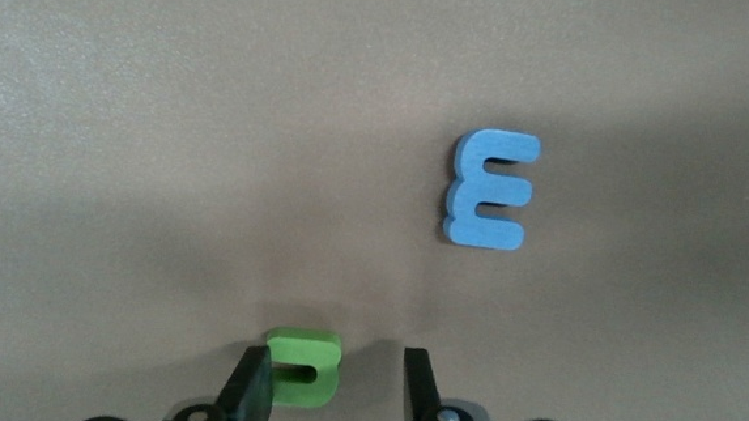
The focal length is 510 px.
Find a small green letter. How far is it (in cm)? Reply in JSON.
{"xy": [303, 354], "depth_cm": 15.5}
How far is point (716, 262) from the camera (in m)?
0.17
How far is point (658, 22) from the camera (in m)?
0.16
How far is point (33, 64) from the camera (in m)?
0.14
